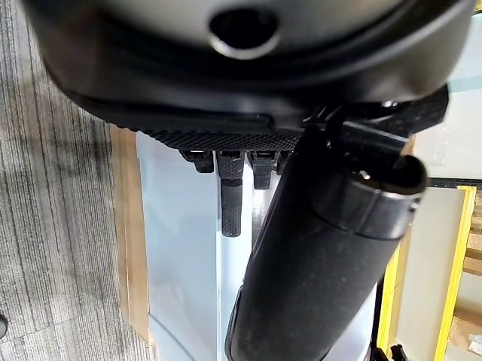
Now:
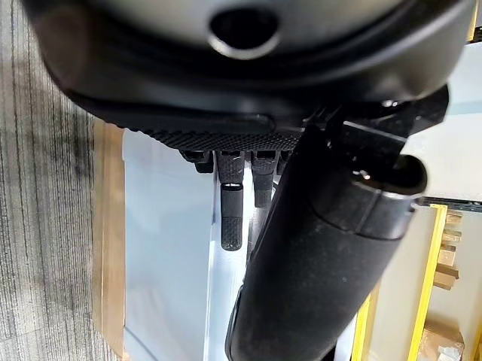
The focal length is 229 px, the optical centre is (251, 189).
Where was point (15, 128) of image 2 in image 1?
[39, 134]
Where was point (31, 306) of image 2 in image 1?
[65, 297]
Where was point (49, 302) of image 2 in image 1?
[81, 293]
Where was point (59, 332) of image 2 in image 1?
[91, 320]
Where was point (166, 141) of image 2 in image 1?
on the gripper
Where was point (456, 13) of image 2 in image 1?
on the gripper
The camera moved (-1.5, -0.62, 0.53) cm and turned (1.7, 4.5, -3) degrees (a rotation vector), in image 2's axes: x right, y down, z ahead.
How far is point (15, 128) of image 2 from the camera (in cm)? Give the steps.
Same point in image 1: (39, 134)
Lens distortion: small
Corrected for the turn = (39, 134) rotated by (-1.7, -4.5, 3) degrees = (8, 125)
Parallax in x = 8 - 15 = -7 px, too small to triangulate
Estimated depth ≈ 38.2 cm
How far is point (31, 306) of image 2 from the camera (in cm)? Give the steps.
Same point in image 1: (65, 297)
Lens distortion: small
Corrected for the turn = (65, 297) rotated by (-1.7, -4.5, 3) degrees = (24, 302)
Parallax in x = 24 - 31 = -7 px, too small to triangulate
Estimated depth ≈ 41.3 cm
